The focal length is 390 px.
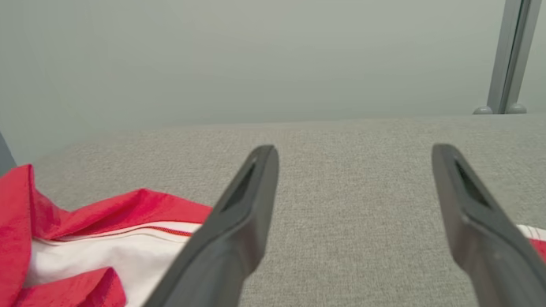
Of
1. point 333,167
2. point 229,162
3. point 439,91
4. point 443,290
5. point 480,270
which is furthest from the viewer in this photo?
point 439,91

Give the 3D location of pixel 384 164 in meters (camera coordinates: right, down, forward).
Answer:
(0.101, 0.011, 0.340)

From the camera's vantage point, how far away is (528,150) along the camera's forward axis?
1.079ft

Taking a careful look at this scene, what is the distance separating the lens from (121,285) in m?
0.254

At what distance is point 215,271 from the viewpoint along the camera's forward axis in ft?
0.248

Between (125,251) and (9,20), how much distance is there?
656mm

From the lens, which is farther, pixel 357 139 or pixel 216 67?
pixel 216 67

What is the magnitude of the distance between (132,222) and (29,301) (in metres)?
0.077

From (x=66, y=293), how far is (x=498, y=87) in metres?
0.725

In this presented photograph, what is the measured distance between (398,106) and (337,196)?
469 mm

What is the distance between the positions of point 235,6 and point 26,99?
440mm

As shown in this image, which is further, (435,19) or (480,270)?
(435,19)

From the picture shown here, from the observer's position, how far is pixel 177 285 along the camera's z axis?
2.86 inches

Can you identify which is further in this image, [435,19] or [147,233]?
[435,19]

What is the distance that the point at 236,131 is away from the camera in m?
0.452

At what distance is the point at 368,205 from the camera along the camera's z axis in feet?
0.963

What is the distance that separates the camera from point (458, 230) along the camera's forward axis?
0.076 metres

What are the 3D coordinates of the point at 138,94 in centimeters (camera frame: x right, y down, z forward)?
(-24.2, -11.0, 77.9)

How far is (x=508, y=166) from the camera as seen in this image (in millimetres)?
309

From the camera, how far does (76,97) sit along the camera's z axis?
80.0 centimetres

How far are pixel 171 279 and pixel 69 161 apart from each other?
1.376ft

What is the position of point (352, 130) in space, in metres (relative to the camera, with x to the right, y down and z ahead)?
(0.086, -0.024, 0.413)

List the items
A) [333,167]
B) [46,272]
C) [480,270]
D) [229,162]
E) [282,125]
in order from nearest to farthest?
1. [480,270]
2. [46,272]
3. [333,167]
4. [229,162]
5. [282,125]
